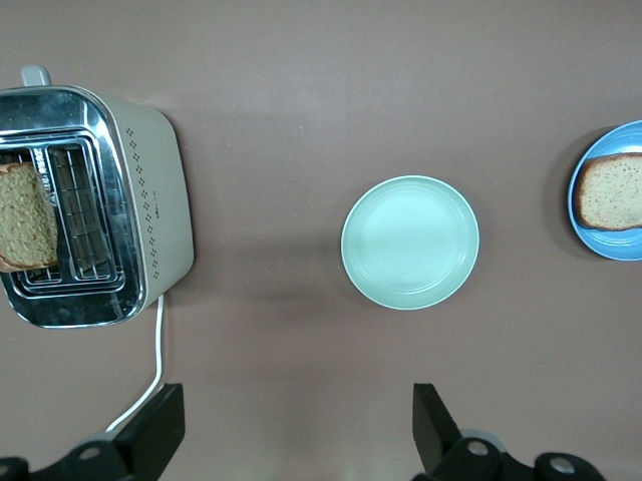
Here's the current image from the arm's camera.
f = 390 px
To place the plate at pixel (411, 230) at the slice at pixel (27, 219), the robot would have to move it horizontally to the left in the image.
The toaster at pixel (103, 154) is placed, relative to the plate at pixel (411, 230), to the left in this shot.
toward the toaster at pixel (103, 154), the camera-relative depth direction for the plate at pixel (411, 230): closer
In this shot, the vertical image direction of the plate at pixel (411, 230) with respect to the toaster at pixel (103, 154) is down.
